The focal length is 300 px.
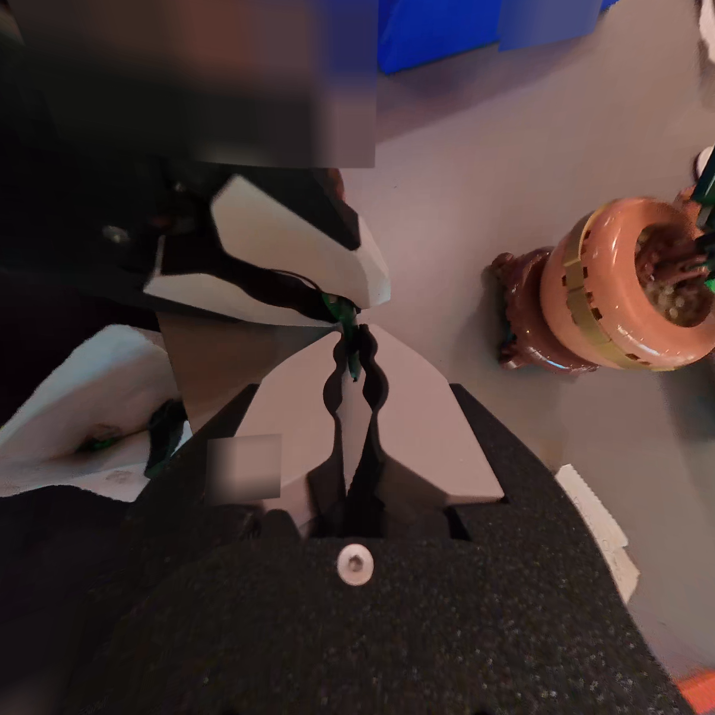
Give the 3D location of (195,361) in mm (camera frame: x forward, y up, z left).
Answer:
(141, -2, 76)

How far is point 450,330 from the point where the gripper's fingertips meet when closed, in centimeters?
6.9

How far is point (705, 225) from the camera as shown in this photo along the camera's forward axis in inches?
4.67

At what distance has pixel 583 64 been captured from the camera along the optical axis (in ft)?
0.82

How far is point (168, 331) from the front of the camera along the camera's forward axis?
140 millimetres

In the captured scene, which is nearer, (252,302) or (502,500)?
(502,500)

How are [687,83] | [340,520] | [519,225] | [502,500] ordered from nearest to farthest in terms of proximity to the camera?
[502,500], [340,520], [519,225], [687,83]

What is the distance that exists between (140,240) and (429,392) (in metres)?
0.10

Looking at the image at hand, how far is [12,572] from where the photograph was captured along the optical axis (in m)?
0.20

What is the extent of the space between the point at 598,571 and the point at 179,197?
11.7cm

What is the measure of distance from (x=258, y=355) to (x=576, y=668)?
14.1 centimetres

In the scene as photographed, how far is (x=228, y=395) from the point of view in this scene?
0.470 feet

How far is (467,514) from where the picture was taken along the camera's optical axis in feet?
0.20

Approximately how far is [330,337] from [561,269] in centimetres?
11.3

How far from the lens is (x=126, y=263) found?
0.09 metres

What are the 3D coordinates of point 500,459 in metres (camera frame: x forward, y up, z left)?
(0.071, -0.024, -0.034)

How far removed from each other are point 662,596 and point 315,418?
277 millimetres

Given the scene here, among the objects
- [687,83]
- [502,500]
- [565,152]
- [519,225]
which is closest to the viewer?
[502,500]

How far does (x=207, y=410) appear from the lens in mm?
140

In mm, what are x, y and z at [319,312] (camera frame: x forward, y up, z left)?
(138, 21, 17)

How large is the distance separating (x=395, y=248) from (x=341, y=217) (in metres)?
0.10

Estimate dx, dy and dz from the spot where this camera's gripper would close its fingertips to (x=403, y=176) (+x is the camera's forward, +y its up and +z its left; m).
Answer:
(0.044, 0.102, -0.030)

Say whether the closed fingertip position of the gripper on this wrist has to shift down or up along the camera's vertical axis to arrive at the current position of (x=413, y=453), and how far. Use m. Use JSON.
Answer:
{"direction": "down", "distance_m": 0.033}

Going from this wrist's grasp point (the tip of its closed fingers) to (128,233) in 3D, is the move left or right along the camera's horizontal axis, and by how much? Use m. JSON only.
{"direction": "left", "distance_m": 0.057}

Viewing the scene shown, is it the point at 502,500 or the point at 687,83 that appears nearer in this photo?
the point at 502,500

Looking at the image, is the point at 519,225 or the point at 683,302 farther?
the point at 519,225

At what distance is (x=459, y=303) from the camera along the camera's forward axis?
0.18m
